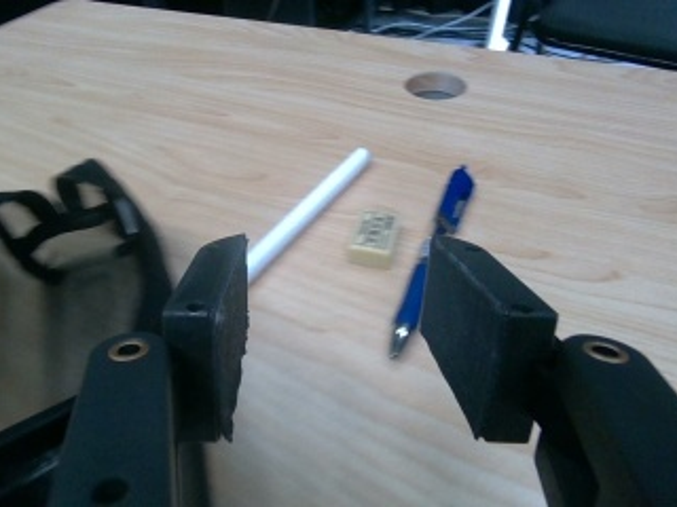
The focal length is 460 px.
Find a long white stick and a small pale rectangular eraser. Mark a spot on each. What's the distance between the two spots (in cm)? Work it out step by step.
Long white stick: at (297, 220), depth: about 26.3 cm
Small pale rectangular eraser: at (371, 248), depth: about 24.0 cm
Gap across the image: about 4.1 cm
Depth gap = 26.3 - 24.0 = 2.3 cm
Straight-line distance = sqrt(gap across the image^2 + depth gap^2) = sqrt(4.1^2 + 2.3^2) = 4.7 cm
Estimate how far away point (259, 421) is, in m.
0.19
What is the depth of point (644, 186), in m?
0.27
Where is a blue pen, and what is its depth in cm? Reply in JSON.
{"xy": [458, 191], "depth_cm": 27.2}
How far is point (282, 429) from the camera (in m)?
0.19
